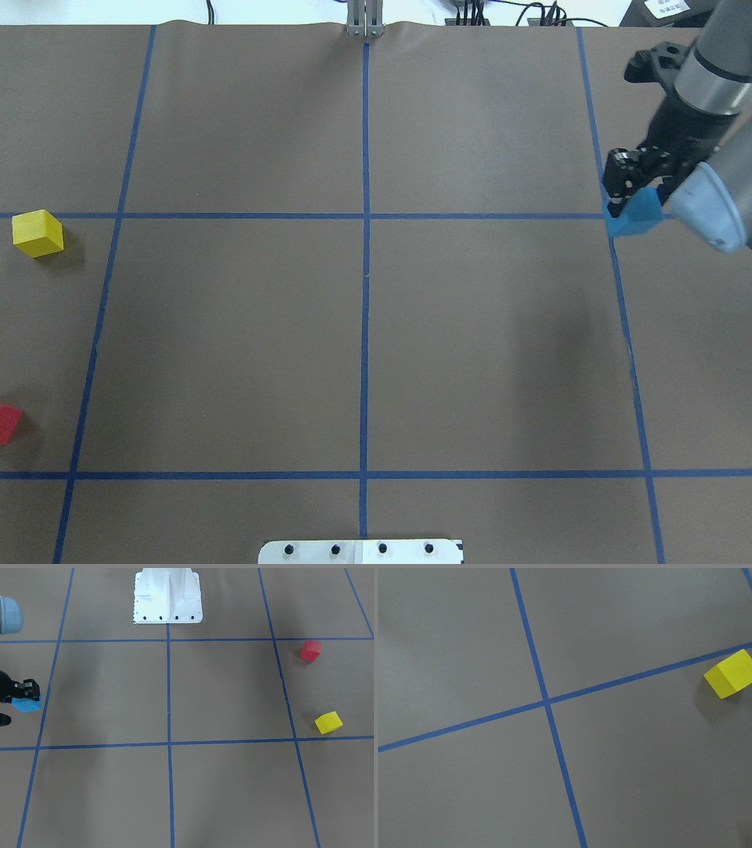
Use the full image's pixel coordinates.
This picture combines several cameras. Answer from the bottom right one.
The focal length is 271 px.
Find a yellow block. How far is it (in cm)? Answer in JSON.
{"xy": [729, 674], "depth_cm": 39.7}
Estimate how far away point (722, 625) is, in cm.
46.2
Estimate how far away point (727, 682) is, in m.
0.402
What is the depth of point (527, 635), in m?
0.489
